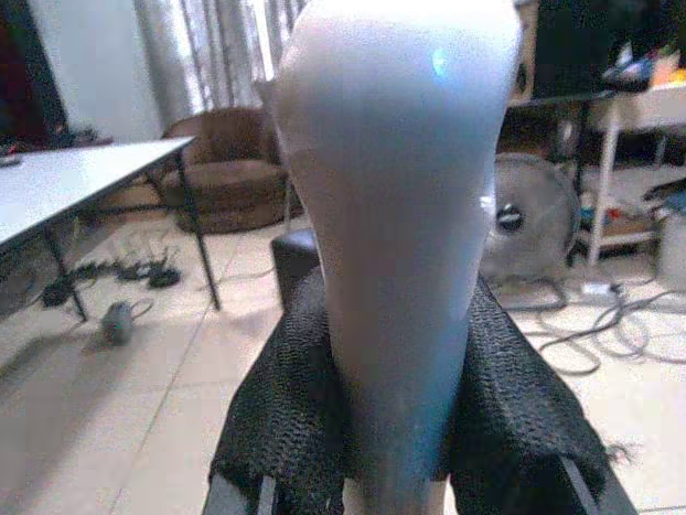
### What's the camera's distance to the spot at (x=448, y=382)?
Around 6.0 cm

### The spot at (x=332, y=332) — depth?
Around 6.5 cm

### Distance from the spot at (x=465, y=361) to the spot at (x=398, y=471)?
Around 1.9 cm

### How far do you reckon the spot at (x=465, y=346) is from the spot at (x=372, y=409)?
Around 1.6 cm

